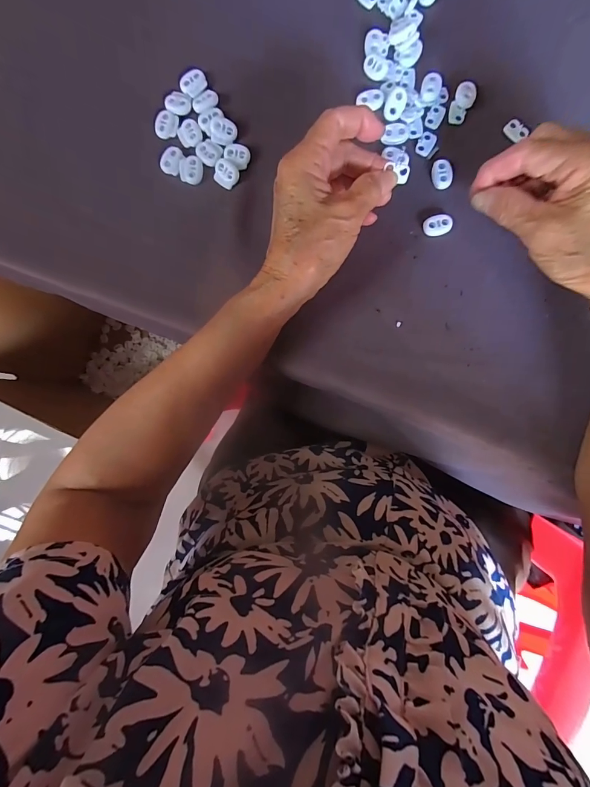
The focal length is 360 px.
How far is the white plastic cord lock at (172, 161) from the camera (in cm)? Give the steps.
Opposite edges: (174, 146), (167, 174)
Real size ~ 2.5 cm
Size in pixels = sqrt((174 - 167)**2 + (174 - 146)**2) = 29 px
Depth = focal length * real size / size in pixels = 360 * 2.5 / 29 = 31.0 cm
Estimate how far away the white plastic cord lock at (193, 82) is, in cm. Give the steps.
Opposite edges: (182, 92), (203, 73)
Real size ~ 2.5 cm
Size in pixels = sqrt((203 - 182)**2 + (92 - 73)**2) = 28 px
Depth = focal length * real size / size in pixels = 360 * 2.5 / 28 = 32.1 cm
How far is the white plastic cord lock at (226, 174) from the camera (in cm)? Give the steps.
Opposite edges: (215, 164), (237, 183)
Real size ~ 2.4 cm
Size in pixels = sqrt((237 - 215)**2 + (183 - 164)**2) = 29 px
Depth = focal length * real size / size in pixels = 360 * 2.4 / 29 = 29.8 cm
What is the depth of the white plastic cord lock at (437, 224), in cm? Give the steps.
Opposite edges: (422, 225), (453, 225)
Real size ~ 2.5 cm
Size in pixels = 453 - 422 = 31 px
Depth = focal length * real size / size in pixels = 360 * 2.5 / 31 = 29.0 cm
